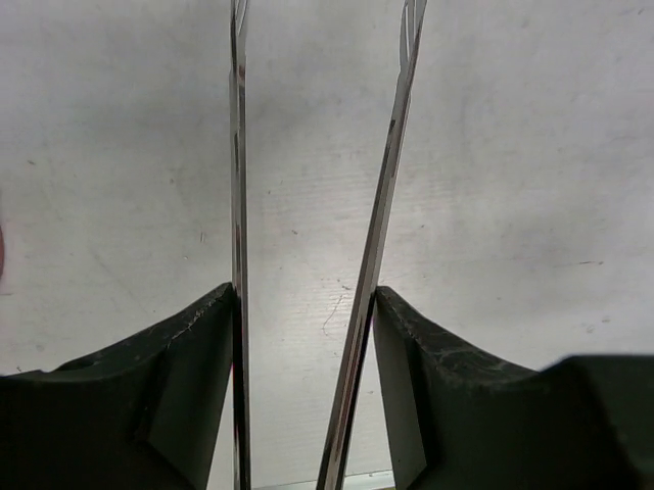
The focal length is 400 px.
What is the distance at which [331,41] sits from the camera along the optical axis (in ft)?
0.93

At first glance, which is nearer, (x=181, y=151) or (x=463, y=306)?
(x=181, y=151)

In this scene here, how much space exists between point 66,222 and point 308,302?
0.18 m

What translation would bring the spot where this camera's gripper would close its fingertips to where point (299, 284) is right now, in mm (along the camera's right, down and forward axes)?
(-9, 10, 153)

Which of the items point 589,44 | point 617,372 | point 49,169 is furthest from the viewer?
point 589,44

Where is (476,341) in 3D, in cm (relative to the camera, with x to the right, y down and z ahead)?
(12.6, 7.4, 32.1)

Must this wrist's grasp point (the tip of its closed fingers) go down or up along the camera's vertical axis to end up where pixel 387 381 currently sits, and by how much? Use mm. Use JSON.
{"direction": "down", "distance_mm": 22}

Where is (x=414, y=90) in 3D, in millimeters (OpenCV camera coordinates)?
(70, -117, 294)

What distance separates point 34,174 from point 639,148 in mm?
455

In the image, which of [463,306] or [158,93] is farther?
[463,306]

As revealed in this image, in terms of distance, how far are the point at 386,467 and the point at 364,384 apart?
7.6 centimetres

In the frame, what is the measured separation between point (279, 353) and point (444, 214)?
0.17 meters

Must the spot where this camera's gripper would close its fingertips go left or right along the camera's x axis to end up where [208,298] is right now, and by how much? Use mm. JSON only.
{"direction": "left", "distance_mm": 30}

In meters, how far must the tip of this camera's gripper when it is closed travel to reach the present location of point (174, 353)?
0.07

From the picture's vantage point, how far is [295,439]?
0.32 metres

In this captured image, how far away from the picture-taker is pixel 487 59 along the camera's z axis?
29.6 centimetres

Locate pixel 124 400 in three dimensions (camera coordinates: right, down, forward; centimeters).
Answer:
(-3.2, 2.5, 6.6)

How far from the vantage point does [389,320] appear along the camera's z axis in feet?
0.37

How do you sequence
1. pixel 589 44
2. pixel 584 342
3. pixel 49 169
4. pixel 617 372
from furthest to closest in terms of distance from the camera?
pixel 584 342, pixel 589 44, pixel 49 169, pixel 617 372

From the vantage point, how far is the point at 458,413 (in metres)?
0.06

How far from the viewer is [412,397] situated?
85 mm

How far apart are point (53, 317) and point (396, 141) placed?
28.2 cm

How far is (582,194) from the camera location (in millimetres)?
315

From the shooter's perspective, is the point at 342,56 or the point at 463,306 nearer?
the point at 342,56

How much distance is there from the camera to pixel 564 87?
304mm

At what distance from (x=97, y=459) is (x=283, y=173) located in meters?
0.25

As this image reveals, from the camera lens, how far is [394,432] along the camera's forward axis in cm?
10.6
